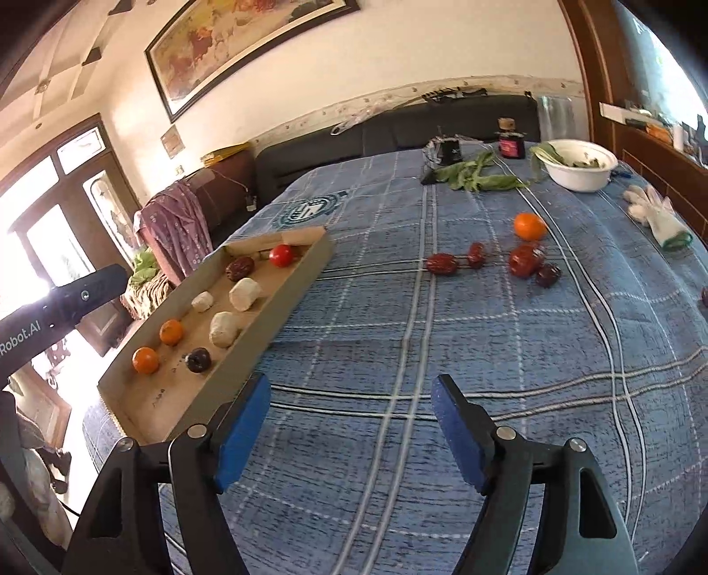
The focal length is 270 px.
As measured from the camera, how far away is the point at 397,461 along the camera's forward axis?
0.447 ft

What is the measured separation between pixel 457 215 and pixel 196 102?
242.6cm

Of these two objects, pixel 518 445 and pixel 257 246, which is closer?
pixel 518 445

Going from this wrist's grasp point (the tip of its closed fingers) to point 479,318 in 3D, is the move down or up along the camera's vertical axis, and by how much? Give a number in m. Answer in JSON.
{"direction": "up", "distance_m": 0.026}

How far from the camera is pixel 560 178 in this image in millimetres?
289

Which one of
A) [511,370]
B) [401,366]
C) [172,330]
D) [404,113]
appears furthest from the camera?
[404,113]

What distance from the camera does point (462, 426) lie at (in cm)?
7.6

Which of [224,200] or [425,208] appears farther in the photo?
[224,200]

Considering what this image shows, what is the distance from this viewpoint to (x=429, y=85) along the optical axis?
42.99 inches

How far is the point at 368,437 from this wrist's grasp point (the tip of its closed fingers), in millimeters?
51

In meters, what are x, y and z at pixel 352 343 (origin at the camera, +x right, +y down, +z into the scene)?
(0.002, 0.030, 0.215)

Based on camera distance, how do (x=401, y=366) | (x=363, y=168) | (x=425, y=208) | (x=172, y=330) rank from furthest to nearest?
1. (x=363, y=168)
2. (x=425, y=208)
3. (x=172, y=330)
4. (x=401, y=366)

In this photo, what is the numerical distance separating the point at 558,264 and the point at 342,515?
26.9 centimetres

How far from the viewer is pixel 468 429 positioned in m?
0.072

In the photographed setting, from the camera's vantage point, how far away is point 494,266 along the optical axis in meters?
0.230

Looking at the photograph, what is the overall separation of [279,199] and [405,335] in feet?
1.789

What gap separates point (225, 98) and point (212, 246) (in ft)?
4.136

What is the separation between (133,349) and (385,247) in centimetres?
35.1

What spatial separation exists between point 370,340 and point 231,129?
2.232m

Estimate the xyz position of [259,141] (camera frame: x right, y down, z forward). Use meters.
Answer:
(-0.676, -1.220, 1.679)

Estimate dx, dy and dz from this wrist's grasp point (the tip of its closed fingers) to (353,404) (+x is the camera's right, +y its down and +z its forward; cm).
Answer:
(0.1, 3.0, 4.5)

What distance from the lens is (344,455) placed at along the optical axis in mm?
148

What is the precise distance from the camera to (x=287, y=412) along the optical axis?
18.3cm

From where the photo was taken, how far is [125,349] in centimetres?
25.9

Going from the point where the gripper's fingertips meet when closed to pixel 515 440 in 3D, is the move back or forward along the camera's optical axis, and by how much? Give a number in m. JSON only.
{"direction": "back", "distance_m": 0.067}

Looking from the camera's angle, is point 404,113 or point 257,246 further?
point 404,113

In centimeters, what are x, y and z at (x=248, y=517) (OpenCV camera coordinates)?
(-6.4, 13.5, 12.4)
